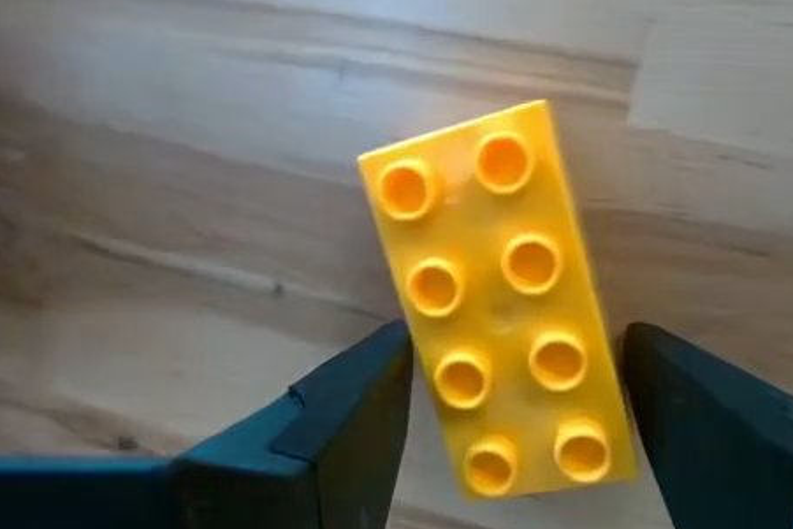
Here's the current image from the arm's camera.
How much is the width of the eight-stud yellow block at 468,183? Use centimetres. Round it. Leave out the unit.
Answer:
3
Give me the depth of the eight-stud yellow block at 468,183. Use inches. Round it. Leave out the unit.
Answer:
3
